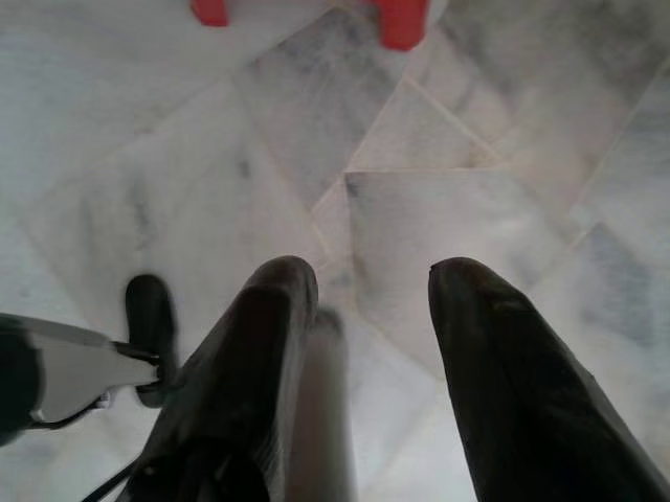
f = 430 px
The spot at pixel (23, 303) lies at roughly 61.7 centimetres from the camera.
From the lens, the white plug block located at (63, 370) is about 35.4 centimetres away.
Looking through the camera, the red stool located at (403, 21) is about 54.1 centimetres away.
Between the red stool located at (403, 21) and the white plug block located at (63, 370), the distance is 54.5 centimetres.
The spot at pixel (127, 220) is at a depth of 61.7 centimetres.
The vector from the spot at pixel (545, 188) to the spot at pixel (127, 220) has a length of 62.4 centimetres.
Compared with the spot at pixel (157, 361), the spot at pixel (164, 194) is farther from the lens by 9.9 centimetres.
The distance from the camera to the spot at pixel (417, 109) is 61.6 centimetres.
